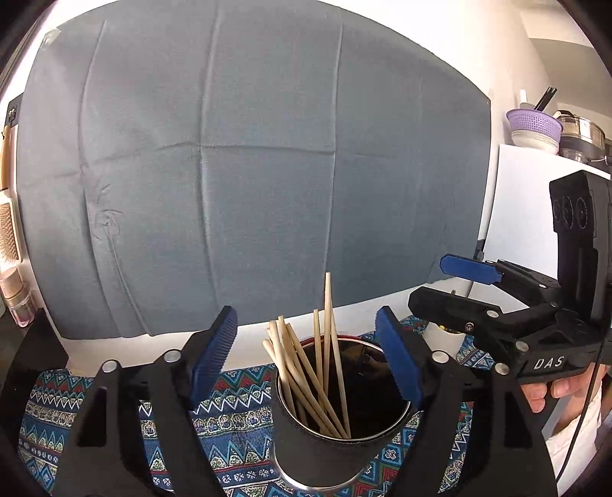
The spot at pixel (433, 279) is it farther from camera than the spot at pixel (284, 202)?
[A] Yes
[B] No
[A] Yes

Please estimate how far the spot at pixel (272, 284) lies from the spot at pixel (306, 244).
[A] 20 millimetres
[B] 91 millimetres
[C] 9 millimetres
[D] 43 millimetres
[B] 91 millimetres

Please identify which of the spot at pixel (485, 164) and the spot at pixel (306, 226) is nearest the camera.
[A] the spot at pixel (306, 226)
[B] the spot at pixel (485, 164)
[A] the spot at pixel (306, 226)

Need depth of the spot at pixel (306, 244) from the camera.
[A] 601 millimetres
[B] 399 millimetres
[B] 399 millimetres

Measure the straight-line distance from the spot at pixel (433, 279) to the spot at pixel (485, 164).
[A] 417 millimetres
[B] 205 millimetres
[C] 101 millimetres
[A] 417 millimetres

camera to the spot at pixel (272, 284) distance pls
[A] 74 millimetres
[B] 404 millimetres
[C] 131 millimetres
[D] 230 millimetres
[B] 404 millimetres

Tell me the distance from the camera to the spot at pixel (298, 194).
[A] 361 millimetres
[B] 170 millimetres
[C] 769 millimetres
[A] 361 millimetres

